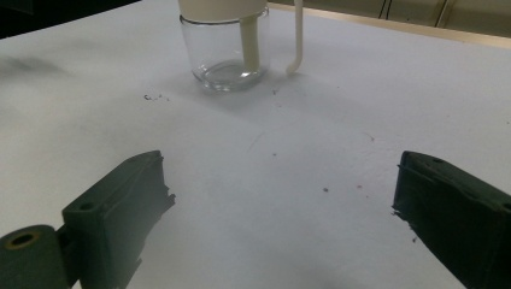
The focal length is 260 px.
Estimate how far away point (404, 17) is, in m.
1.305
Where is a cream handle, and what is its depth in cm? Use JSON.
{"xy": [299, 37], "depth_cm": 25.2}
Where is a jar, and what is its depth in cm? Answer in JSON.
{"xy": [225, 51], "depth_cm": 23.8}
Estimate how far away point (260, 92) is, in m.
0.259
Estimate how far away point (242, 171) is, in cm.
18.4
